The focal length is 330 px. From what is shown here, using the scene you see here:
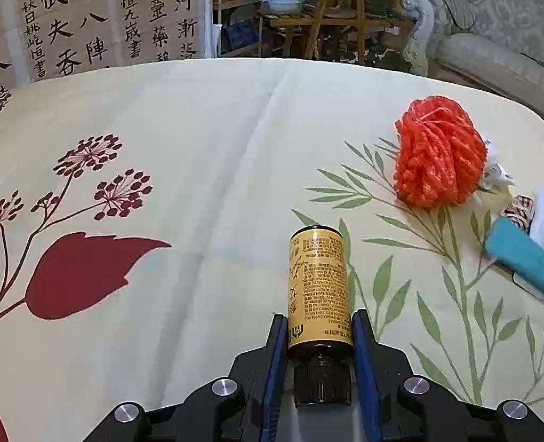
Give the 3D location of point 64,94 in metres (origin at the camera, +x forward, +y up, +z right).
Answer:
(0.308, 0.150, -0.249)

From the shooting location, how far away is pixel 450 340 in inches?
4.67

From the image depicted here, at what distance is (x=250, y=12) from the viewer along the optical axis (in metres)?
1.29

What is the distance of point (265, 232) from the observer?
162 mm

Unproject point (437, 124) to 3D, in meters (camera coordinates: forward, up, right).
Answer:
(0.162, 0.056, 0.091)

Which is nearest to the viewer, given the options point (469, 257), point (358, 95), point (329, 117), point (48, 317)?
point (48, 317)

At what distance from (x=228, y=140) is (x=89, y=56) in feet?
2.75

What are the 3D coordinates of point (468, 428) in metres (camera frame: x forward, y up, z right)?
(0.056, -0.050, 0.046)

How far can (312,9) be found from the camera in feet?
3.62

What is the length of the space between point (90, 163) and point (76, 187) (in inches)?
1.00

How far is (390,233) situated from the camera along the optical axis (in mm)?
161

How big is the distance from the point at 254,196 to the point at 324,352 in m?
0.10

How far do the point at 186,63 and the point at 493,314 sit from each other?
369mm

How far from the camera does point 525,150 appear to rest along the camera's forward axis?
0.750ft

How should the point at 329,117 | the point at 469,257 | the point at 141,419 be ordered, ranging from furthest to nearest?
the point at 329,117 → the point at 469,257 → the point at 141,419

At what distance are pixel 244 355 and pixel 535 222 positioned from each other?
0.613ft

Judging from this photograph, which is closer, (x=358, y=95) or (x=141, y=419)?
(x=141, y=419)

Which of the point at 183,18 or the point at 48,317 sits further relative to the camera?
the point at 183,18

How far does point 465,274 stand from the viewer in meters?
0.14

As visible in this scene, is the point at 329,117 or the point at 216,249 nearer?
the point at 216,249

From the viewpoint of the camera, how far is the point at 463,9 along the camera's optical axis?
1.38 meters

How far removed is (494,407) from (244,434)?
0.344ft

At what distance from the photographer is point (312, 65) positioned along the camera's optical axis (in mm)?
328
